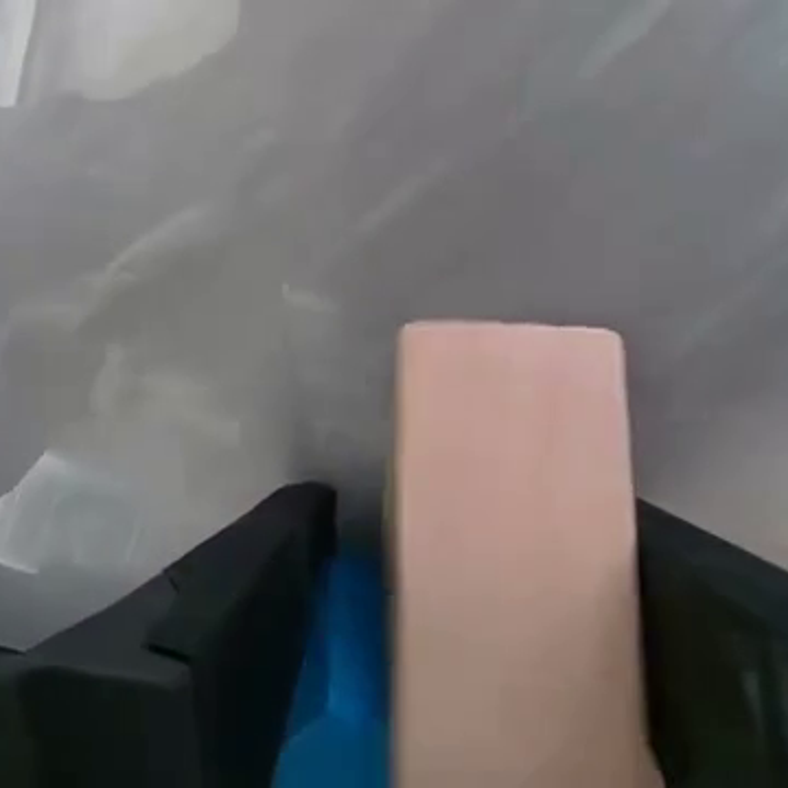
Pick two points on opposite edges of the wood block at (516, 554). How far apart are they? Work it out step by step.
Physical span ≈ 2.7 cm
Endpoints: (395, 557), (634, 553)
Apparent span = √((634 - 395)² + (557 - 553)²) = 239 px
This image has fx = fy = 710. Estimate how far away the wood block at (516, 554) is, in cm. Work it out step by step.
Depth = focal length · physical span / apparent span = 710 · 2.7 / 239 = 8.0 cm
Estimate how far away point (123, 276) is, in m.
0.09
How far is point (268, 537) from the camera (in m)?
0.09
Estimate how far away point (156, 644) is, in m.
0.06
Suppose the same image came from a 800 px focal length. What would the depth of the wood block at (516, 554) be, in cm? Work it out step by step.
Depth = focal length · physical span / apparent span = 800 · 2.7 / 239 = 9.0 cm
